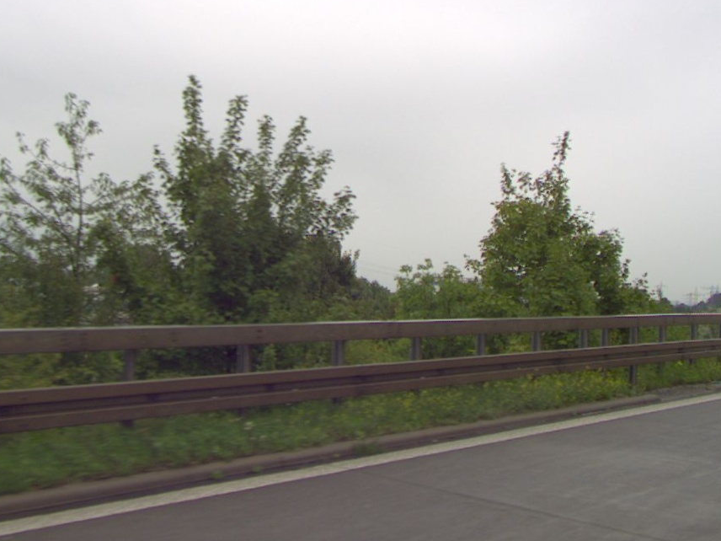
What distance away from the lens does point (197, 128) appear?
1494cm

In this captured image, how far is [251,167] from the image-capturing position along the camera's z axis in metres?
13.7

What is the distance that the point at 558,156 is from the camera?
78.5ft

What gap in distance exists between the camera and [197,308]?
13382 mm

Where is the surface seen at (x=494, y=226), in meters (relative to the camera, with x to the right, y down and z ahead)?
(4.13, -1.34, 27.36)

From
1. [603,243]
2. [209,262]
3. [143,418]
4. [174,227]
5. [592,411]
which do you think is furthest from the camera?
[603,243]

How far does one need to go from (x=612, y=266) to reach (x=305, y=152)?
1289 centimetres

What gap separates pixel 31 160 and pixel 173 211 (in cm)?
317

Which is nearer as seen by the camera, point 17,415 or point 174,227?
point 17,415

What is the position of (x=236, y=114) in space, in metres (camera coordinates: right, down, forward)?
(-2.09, -2.53, 13.91)

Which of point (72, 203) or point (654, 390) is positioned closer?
point (654, 390)

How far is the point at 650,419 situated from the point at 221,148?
25.1ft

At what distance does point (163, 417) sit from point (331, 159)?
8841mm

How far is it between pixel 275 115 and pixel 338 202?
6.41 feet

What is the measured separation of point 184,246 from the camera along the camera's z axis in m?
15.4

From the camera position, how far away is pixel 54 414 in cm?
610

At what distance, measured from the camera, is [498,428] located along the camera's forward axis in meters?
9.46

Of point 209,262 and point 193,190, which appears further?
point 193,190

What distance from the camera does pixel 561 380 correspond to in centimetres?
1186

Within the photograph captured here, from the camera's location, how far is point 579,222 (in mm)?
23942

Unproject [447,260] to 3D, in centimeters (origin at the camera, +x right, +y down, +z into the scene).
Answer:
(254, -29, 2579)

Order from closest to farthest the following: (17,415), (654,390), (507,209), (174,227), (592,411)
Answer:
(17,415) < (592,411) < (654,390) < (174,227) < (507,209)

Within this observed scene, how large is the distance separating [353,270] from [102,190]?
4293 cm
